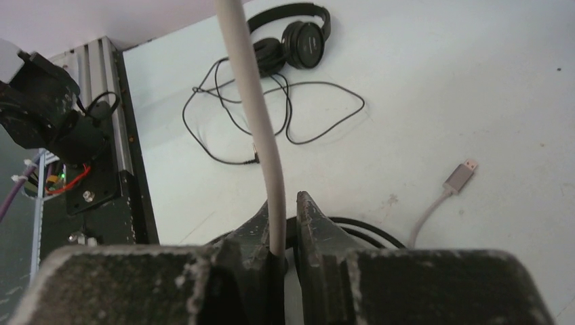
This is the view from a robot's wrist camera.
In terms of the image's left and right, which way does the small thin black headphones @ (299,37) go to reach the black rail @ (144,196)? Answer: left
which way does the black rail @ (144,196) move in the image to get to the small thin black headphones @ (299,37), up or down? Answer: up
